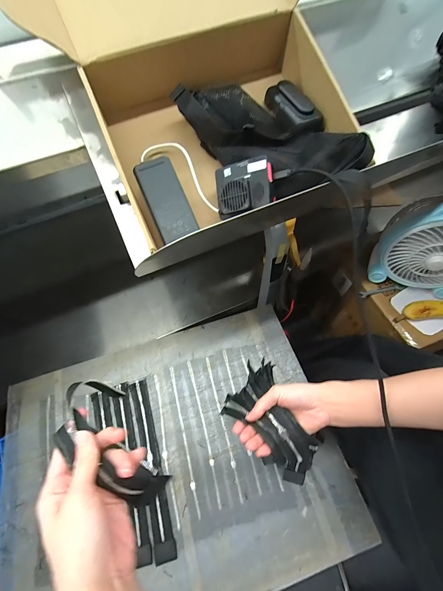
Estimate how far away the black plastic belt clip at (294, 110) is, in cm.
39.8
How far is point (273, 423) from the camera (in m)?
0.36
